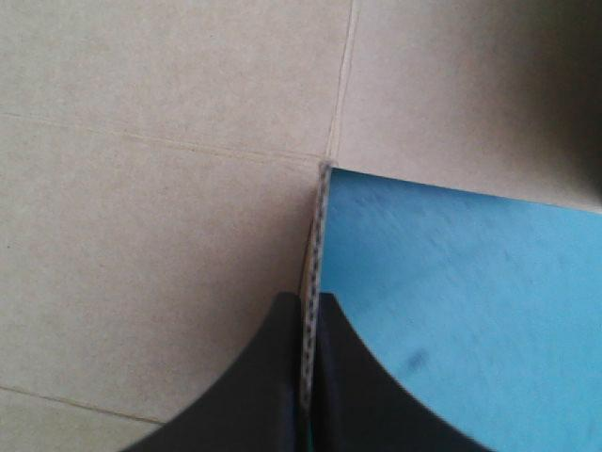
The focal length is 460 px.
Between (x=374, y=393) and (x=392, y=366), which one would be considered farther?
(x=392, y=366)

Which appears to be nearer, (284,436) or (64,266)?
(284,436)

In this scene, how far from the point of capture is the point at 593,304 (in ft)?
0.69

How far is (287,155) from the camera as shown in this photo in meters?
0.20

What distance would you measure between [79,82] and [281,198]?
3.90 inches

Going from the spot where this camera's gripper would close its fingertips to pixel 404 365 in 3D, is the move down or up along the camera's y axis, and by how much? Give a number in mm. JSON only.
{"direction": "down", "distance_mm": 40}

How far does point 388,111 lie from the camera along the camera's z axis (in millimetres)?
204

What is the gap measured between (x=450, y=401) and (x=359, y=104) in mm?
138

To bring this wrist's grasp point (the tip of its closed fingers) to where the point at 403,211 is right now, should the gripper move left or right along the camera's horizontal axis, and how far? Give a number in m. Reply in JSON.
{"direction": "right", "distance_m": 0.045}

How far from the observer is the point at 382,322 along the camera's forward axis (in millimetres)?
208

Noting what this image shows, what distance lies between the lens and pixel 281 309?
0.351 ft

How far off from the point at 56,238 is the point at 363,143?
13.9 cm

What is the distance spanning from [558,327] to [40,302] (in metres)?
0.23

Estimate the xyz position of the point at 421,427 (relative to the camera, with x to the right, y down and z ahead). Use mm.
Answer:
(17, 31, 65)

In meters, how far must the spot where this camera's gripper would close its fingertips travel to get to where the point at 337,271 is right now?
0.09

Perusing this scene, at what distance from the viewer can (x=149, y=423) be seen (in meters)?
0.21

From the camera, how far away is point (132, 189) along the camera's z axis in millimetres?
202

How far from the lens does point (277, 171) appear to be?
0.20 m

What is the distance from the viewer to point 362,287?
0.679 feet

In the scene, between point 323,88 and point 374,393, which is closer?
point 374,393

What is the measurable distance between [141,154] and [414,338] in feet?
0.47

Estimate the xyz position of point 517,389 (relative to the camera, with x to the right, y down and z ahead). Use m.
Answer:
(0.098, 0.083, 0.211)

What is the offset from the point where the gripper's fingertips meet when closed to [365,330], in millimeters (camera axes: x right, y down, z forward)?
(28, 24, 85)

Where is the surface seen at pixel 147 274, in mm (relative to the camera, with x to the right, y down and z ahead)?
(-66, 31, 203)
